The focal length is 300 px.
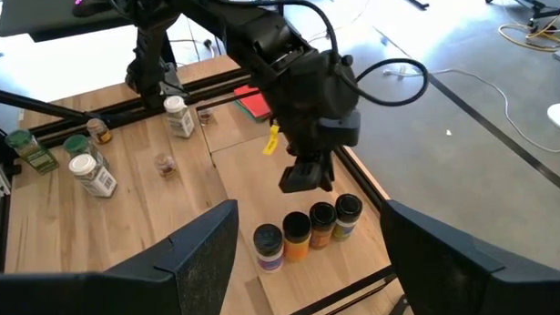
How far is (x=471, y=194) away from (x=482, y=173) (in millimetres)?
181

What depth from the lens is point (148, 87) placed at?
751 mm

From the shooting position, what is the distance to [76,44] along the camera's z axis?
2.276 m

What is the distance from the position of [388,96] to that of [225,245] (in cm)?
219.4

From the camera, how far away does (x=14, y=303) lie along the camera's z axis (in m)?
0.035

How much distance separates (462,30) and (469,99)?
3.174 feet

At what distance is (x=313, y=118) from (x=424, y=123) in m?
1.769

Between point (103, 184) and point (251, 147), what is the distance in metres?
0.328

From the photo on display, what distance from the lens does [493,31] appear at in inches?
102.02

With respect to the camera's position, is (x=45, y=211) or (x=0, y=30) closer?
(x=45, y=211)

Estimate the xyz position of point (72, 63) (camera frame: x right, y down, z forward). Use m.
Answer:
(-1.489, -0.675, 2.118)

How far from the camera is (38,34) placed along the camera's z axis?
34.12 inches

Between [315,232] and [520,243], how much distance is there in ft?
4.830

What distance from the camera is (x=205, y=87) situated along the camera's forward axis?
884 mm

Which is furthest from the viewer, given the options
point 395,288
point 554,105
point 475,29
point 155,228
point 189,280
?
point 475,29

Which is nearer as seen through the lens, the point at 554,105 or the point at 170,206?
the point at 170,206

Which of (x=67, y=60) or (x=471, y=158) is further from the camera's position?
(x=67, y=60)

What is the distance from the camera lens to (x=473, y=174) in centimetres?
165.2

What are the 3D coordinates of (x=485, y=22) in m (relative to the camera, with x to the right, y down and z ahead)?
(1.900, -1.249, 2.691)

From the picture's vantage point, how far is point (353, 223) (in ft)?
1.583

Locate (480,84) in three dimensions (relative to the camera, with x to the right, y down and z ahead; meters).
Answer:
(1.480, -0.541, 2.149)

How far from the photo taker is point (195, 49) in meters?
2.375

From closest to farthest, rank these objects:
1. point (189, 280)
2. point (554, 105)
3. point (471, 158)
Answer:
point (189, 280), point (471, 158), point (554, 105)
